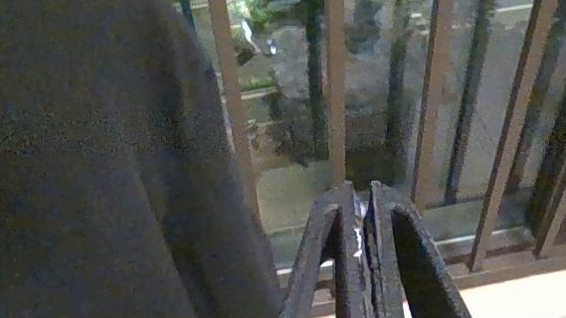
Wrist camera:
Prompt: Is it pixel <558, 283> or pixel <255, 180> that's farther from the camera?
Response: Pixel <558, 283> is the farther one.

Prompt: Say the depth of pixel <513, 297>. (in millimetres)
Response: Depth: 1186 millimeters.

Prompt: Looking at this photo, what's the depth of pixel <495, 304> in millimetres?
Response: Looks like 1170 millimeters.

